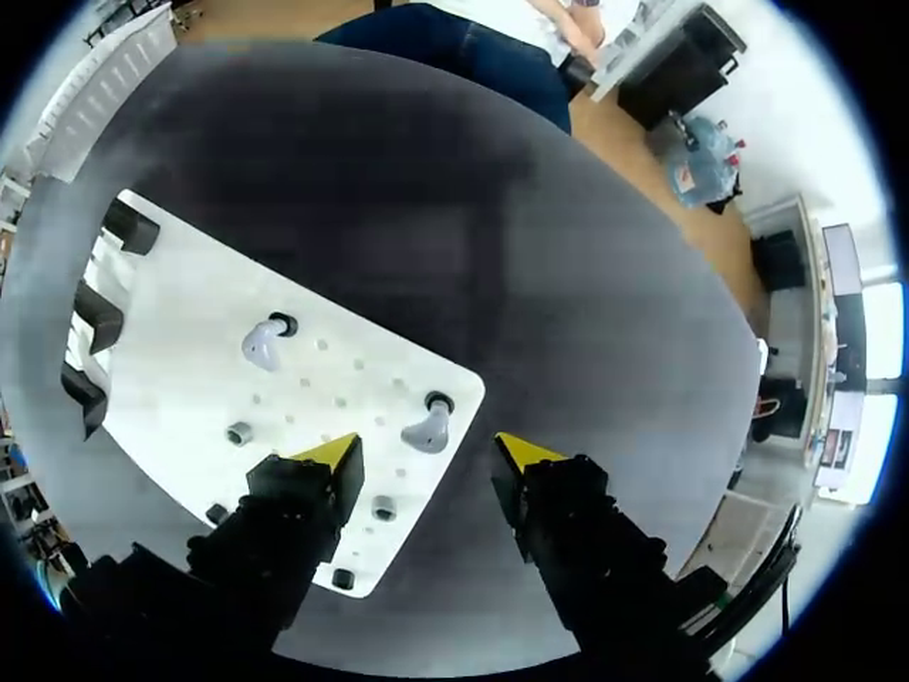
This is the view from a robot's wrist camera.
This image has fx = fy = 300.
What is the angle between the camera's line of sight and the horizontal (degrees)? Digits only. 78
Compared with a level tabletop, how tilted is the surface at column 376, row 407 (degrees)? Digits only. 0
